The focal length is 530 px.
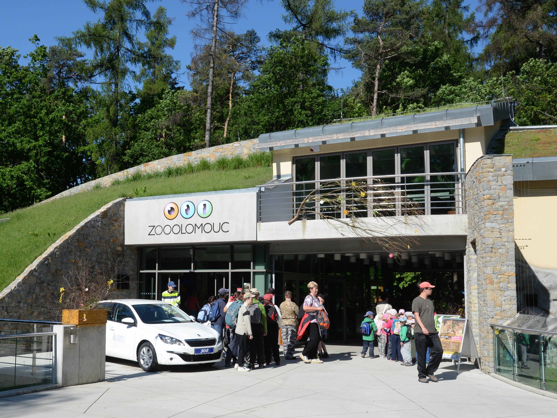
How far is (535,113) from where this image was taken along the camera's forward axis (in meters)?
28.1

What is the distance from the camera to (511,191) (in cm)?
1105

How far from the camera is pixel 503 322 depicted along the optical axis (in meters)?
10.6

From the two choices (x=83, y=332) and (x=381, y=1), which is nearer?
(x=83, y=332)

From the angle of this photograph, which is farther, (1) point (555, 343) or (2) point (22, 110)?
(2) point (22, 110)

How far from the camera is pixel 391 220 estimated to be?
13844mm

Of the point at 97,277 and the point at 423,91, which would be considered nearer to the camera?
the point at 97,277

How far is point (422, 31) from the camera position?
38.5m

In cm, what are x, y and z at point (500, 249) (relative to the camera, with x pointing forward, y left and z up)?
(1098, -459, -85)

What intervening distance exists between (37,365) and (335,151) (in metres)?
11.1

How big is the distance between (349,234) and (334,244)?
4.41ft

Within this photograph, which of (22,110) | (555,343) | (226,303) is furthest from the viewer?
(22,110)

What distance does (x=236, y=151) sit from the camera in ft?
89.9

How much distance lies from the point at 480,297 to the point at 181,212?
9316mm

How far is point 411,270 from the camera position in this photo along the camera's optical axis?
872 inches

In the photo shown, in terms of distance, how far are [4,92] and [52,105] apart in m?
2.99

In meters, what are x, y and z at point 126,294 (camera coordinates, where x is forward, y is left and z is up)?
(17.62, 5.02, -2.84)

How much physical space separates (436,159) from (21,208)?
840 inches

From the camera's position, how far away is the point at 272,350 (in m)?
11.8

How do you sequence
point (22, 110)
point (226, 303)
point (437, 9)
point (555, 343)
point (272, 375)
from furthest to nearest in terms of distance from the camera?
point (437, 9)
point (22, 110)
point (226, 303)
point (272, 375)
point (555, 343)

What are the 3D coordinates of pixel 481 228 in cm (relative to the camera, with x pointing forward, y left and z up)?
(1144, -436, -42)

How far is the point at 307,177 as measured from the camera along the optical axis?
1744 centimetres

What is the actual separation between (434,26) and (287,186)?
3131 cm
